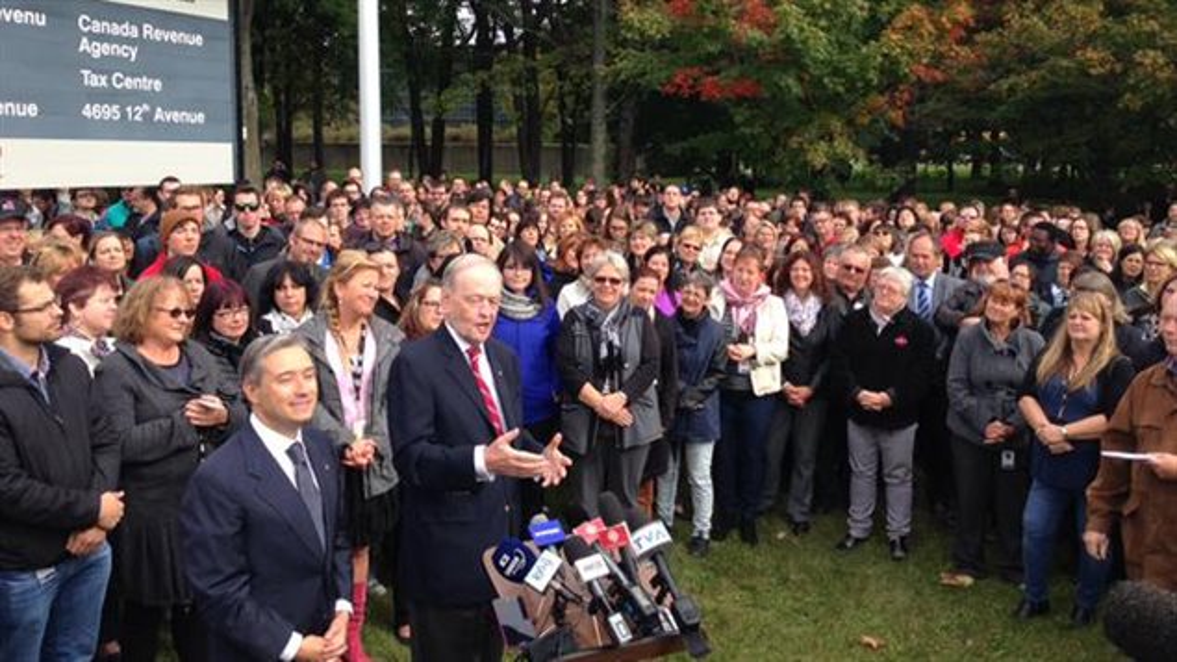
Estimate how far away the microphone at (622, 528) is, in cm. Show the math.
Edges: (610, 491), (635, 579)
Real span parallel to the image plane ≈ 27.4 cm
Span in the image = √((635 - 610)² + (579 - 491)²) = 91 px
Focal length ≈ 1100 px
Distance from the camera = focal length · real span / span in the image = 1100 · 27.4 / 91 = 331.2 cm
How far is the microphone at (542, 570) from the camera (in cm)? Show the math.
Edges: (495, 570), (582, 595)
Real span parallel to the image plane ≈ 25.6 cm
Span in the image = √((582 - 495)² + (595 - 570)²) = 91 px
Distance from the camera = focal length · real span / span in the image = 1100 · 25.6 / 91 = 309.5 cm
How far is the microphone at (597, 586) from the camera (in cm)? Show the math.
Edges: (577, 535), (627, 642)
Real span parallel to the image plane ≈ 31.3 cm
Span in the image = √((627 - 577)² + (642 - 535)²) = 118 px
Distance from the camera = focal length · real span / span in the image = 1100 · 31.3 / 118 = 291.8 cm
